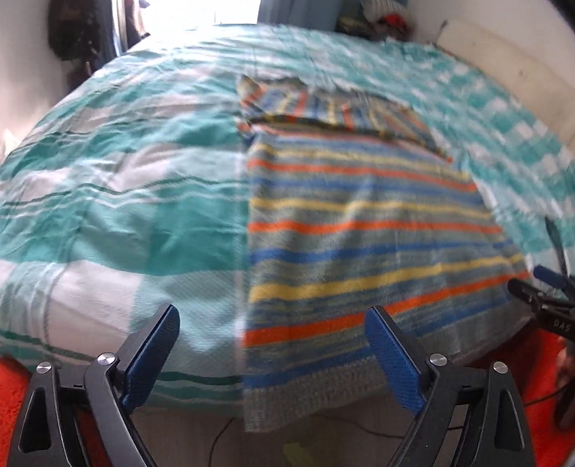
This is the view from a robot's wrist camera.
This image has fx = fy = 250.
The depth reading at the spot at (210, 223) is 195 mm.
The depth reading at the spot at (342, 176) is 258 mm.
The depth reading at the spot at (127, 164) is 236 mm.
